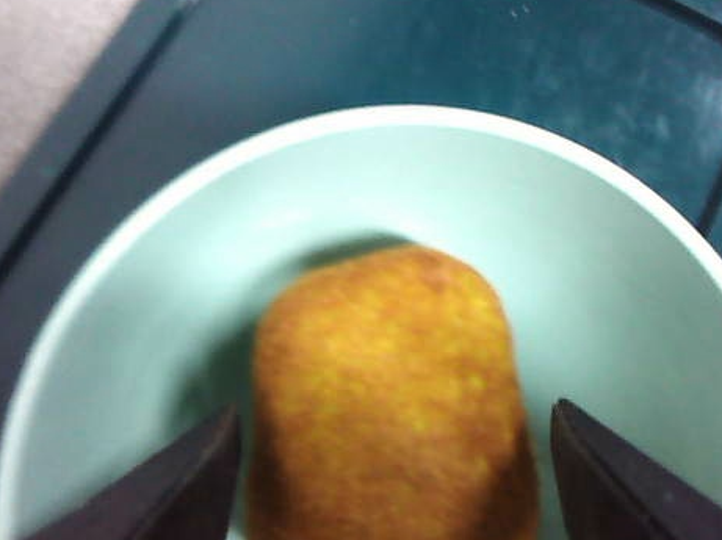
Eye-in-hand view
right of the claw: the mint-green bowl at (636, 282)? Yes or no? yes
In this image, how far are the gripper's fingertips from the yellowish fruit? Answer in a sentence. The fingertips are 7 millimetres from the yellowish fruit.
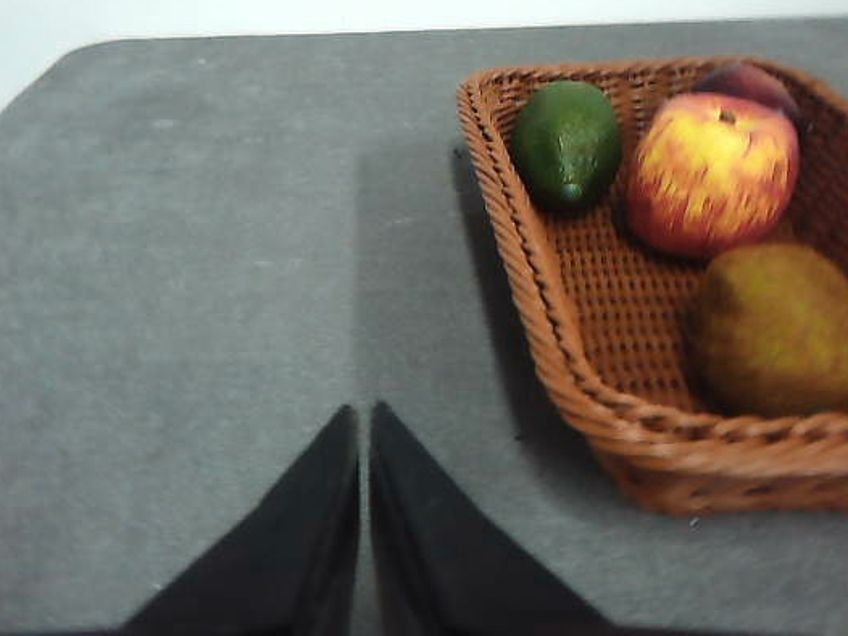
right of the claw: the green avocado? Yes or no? yes
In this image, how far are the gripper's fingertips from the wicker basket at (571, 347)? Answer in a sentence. The fingertips are 118 millimetres from the wicker basket.
